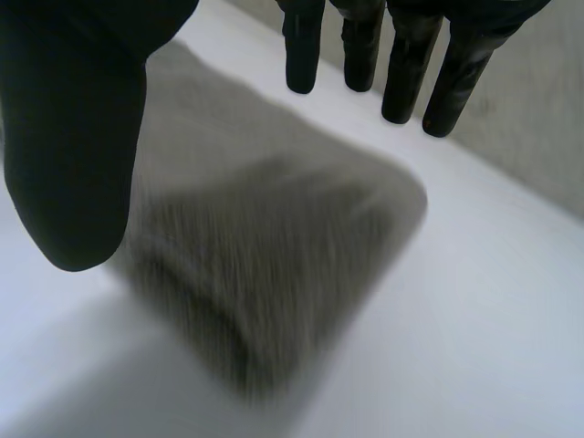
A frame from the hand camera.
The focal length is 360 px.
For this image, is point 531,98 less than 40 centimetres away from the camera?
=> No.
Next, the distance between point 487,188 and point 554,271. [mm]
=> ~153 millimetres.
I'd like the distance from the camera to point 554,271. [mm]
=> ~451 millimetres.
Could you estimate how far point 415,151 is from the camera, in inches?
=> ~21.6 inches.
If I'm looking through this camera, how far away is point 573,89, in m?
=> ~0.521 metres.
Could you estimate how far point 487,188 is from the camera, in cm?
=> ~54.9 centimetres.
